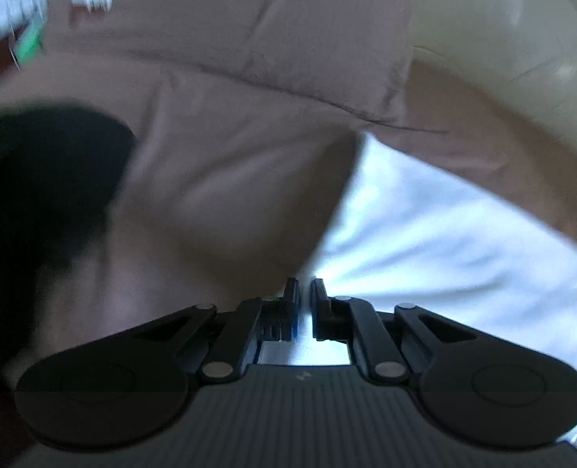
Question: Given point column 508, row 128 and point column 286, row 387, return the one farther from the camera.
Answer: As for point column 508, row 128 and point column 286, row 387, the farther away is point column 508, row 128.

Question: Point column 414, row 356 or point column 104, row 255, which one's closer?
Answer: Comparing point column 104, row 255 with point column 414, row 356, the nearer to the camera is point column 414, row 356.

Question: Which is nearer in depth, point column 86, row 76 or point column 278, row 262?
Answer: Out of point column 86, row 76 and point column 278, row 262, closest to the camera is point column 278, row 262.

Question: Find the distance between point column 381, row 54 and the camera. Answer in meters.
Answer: The distance from the camera to point column 381, row 54 is 0.304 m.

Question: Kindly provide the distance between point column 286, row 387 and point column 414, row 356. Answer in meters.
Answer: In the real scene, point column 286, row 387 and point column 414, row 356 are separated by 0.040 m, point to point.

